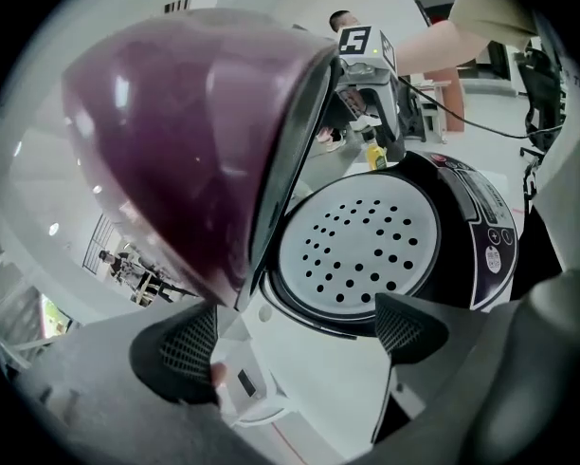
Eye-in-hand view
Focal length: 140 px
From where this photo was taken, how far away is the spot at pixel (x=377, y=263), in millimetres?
174 millimeters from the camera.
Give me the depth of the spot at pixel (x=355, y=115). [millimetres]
It's 215 millimeters away.
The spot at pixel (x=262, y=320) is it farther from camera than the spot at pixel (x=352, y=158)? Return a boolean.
False
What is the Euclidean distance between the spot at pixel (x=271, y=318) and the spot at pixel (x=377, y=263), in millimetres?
Close to 360 millimeters.
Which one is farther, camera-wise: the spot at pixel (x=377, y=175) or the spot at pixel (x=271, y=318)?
The spot at pixel (x=271, y=318) lies farther out.
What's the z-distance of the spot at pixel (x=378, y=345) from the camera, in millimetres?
Depth: 208 millimeters.
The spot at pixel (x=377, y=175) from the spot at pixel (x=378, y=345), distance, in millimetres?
I get 324 millimeters.
